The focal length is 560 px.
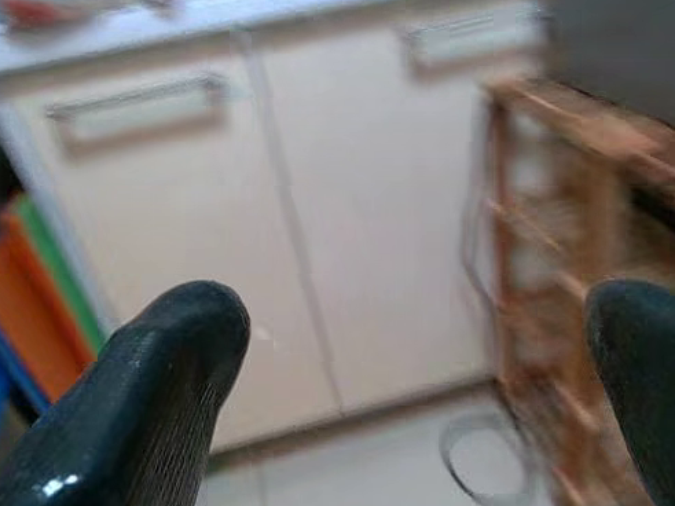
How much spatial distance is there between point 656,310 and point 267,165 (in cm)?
70.1

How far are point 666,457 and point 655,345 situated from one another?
15 mm

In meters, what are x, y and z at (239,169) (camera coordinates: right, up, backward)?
(-0.129, 0.111, -0.753)

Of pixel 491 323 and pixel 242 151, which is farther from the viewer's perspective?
pixel 491 323

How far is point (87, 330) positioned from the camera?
0.827 m

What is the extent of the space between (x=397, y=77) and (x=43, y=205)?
1.605ft

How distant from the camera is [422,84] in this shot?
0.729 meters

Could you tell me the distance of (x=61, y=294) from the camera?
781 millimetres

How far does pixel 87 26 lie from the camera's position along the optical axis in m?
0.632

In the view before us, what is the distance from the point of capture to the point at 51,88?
2.184 ft

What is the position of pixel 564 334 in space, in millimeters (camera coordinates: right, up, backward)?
(290, -105, -696)

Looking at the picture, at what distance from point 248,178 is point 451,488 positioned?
61.5 cm

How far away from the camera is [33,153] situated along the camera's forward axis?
0.703 metres

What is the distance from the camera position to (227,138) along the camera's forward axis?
2.395 ft

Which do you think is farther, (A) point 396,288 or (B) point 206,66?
(A) point 396,288

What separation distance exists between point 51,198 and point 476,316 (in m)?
0.656

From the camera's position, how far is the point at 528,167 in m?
0.781

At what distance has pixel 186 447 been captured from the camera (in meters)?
0.078

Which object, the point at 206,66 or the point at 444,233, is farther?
the point at 444,233

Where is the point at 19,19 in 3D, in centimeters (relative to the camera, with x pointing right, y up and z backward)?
(-34.2, 25.2, -61.4)

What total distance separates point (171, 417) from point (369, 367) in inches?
35.23
